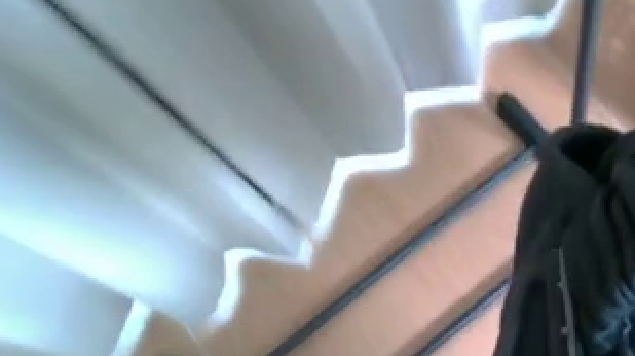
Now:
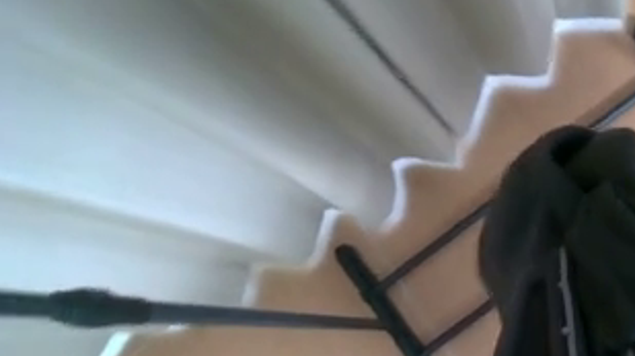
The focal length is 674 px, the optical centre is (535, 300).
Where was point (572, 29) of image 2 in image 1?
[426, 104]
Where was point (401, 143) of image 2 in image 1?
[234, 233]
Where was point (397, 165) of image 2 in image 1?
[230, 257]
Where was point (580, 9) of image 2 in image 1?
[429, 77]
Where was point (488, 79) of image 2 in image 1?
[338, 161]
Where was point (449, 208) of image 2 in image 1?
[293, 309]
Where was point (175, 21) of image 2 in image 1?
out of view
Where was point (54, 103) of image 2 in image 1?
out of view
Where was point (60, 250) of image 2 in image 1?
out of view
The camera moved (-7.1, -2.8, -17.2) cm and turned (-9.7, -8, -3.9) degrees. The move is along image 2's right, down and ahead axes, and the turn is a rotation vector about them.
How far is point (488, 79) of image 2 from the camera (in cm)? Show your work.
Match in image 1: (338, 161)
Lens distortion: small
Without the rotation = (338, 161) rotated by (9.7, 8, 3.9) degrees = (443, 32)
Disparity in y = 32 - 79 = -47 px
Pixels from centre = 32 - 300 = -268 px
Depth = (focal length · move down - pixels from centre · move ahead) / disparity = (674 · (-2.8) - (-268) · (-17.2)) / (-47) = (-1887.2 - 4609.6) / (-47) = -6496.8 / (-47) = 138.2 cm
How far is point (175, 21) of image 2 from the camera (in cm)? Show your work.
Match in image 1: out of view, so can't triangulate
Estimated depth ≈ 74.3 cm
